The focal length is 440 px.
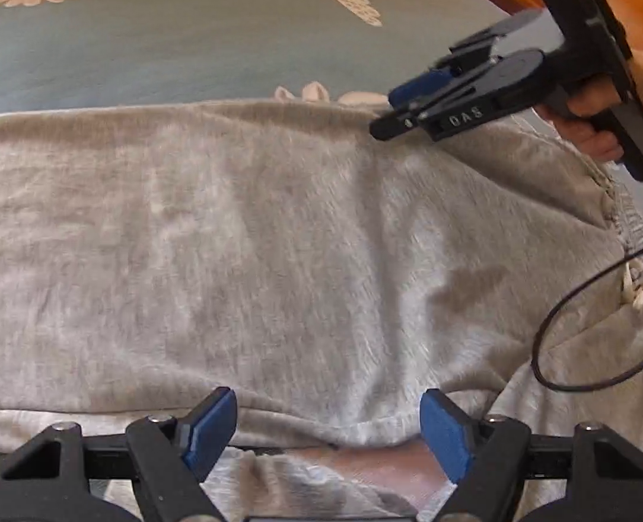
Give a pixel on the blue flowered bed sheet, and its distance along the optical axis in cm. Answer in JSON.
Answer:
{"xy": [186, 23], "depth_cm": 37.1}

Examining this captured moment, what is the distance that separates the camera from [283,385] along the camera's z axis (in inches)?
8.10

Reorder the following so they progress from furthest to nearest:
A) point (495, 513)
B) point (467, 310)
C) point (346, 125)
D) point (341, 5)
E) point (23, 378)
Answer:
1. point (341, 5)
2. point (346, 125)
3. point (467, 310)
4. point (23, 378)
5. point (495, 513)

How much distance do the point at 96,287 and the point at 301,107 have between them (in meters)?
0.202

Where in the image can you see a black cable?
(601, 307)

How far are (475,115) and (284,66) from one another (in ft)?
0.637

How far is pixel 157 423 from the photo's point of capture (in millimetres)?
100

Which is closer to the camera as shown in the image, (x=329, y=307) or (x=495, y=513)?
(x=495, y=513)

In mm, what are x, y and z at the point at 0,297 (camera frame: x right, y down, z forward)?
(-160, 15, 176)

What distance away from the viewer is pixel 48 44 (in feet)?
0.978

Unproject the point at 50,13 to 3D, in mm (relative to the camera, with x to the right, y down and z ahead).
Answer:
(-269, -253, 328)

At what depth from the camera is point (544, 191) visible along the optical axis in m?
0.353

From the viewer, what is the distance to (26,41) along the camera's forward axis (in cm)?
29.3

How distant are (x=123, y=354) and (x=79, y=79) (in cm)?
22.9

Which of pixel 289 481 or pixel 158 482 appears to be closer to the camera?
pixel 158 482

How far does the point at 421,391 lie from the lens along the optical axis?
0.740 ft

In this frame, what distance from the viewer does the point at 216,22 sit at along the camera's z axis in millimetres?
385

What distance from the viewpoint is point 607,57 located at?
18.7 centimetres

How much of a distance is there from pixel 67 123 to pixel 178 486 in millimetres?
269
